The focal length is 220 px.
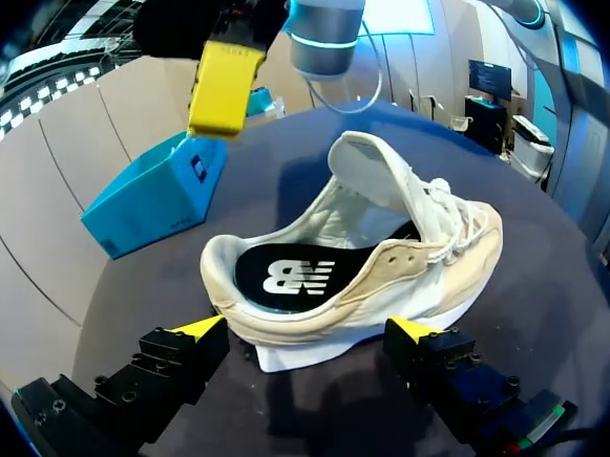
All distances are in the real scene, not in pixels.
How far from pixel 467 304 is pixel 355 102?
3.173ft

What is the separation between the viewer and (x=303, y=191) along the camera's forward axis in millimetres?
379

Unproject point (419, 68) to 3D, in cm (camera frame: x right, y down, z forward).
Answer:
(112.4, -160.7, 156.0)

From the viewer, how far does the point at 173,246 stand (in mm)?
357

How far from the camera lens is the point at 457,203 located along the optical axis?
158 millimetres

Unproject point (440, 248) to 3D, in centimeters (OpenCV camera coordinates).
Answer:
(8.3, 1.2, 11.8)

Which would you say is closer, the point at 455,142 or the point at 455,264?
the point at 455,264

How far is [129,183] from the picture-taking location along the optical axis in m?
0.298

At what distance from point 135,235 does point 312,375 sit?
0.433m

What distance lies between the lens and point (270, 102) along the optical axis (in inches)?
63.32

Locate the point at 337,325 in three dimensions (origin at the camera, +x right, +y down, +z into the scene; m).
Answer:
(0.019, 0.058, 0.123)

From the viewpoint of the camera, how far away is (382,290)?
0.384ft

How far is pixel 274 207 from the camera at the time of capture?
0.366 m

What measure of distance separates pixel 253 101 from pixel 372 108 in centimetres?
103.4

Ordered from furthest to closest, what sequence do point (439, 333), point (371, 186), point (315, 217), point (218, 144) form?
point (218, 144), point (315, 217), point (371, 186), point (439, 333)

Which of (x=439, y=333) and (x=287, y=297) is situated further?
(x=287, y=297)

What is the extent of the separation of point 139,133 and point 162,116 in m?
0.324

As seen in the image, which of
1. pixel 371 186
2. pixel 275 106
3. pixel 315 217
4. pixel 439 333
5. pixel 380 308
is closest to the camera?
pixel 439 333

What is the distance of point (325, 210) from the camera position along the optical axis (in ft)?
0.569

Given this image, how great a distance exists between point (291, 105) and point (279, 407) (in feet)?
7.812

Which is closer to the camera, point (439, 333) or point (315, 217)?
point (439, 333)

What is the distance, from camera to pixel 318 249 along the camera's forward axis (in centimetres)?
17.9

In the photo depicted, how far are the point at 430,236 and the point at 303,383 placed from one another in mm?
155
